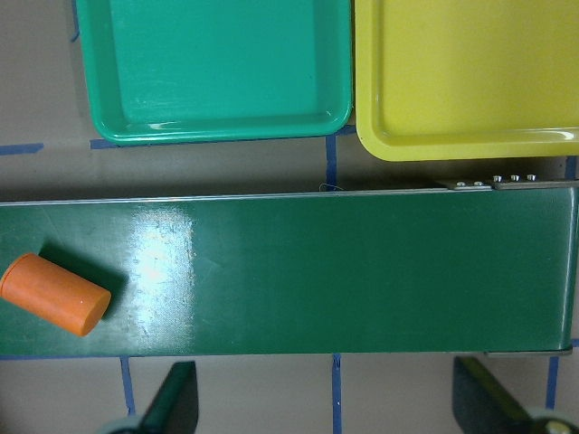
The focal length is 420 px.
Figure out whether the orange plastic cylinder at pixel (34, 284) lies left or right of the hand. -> left
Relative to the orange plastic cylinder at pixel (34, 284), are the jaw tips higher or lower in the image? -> lower
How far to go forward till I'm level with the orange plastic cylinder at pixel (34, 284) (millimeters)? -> 206
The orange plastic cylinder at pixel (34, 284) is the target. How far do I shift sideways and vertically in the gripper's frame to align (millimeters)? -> left 238, down 24
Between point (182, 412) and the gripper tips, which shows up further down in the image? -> point (182, 412)
